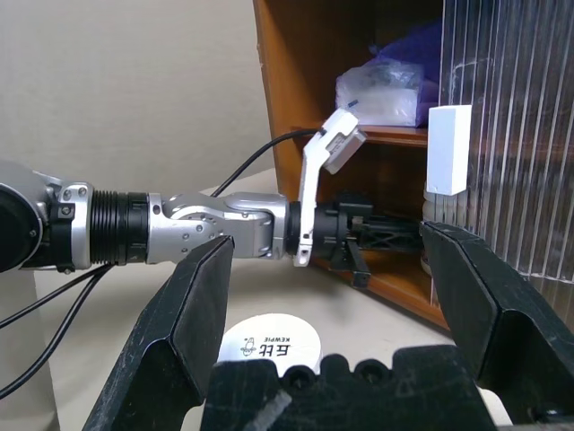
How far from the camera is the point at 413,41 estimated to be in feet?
1.022

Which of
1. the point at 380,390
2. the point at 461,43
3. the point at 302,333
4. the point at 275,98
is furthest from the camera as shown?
the point at 275,98

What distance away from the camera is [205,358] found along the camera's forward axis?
0.080m

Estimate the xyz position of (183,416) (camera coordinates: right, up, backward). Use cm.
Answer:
(-2.1, -4.2, -7.3)

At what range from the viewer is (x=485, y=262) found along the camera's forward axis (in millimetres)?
79

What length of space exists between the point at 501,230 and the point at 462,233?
169 millimetres

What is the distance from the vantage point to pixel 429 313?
28.5 cm

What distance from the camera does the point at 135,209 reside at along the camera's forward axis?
0.248 meters

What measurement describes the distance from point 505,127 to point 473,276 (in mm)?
183

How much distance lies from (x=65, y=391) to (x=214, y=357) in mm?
231

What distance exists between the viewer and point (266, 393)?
5.9 cm

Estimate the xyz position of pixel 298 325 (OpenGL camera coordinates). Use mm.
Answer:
(7, -54, -172)

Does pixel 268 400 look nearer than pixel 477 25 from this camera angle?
Yes

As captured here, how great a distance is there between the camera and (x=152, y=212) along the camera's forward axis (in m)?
0.249

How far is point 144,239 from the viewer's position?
0.819 ft

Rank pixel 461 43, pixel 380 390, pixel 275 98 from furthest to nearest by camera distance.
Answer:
pixel 275 98 > pixel 461 43 > pixel 380 390

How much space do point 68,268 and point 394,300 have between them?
26.0 cm

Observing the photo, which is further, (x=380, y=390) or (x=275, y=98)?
(x=275, y=98)

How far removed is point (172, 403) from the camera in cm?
6.9

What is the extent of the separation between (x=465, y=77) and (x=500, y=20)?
35mm

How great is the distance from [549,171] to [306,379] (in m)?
0.215

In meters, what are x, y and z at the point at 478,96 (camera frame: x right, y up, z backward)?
(0.125, 0.076, -0.223)

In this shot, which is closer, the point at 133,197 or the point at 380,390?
the point at 380,390
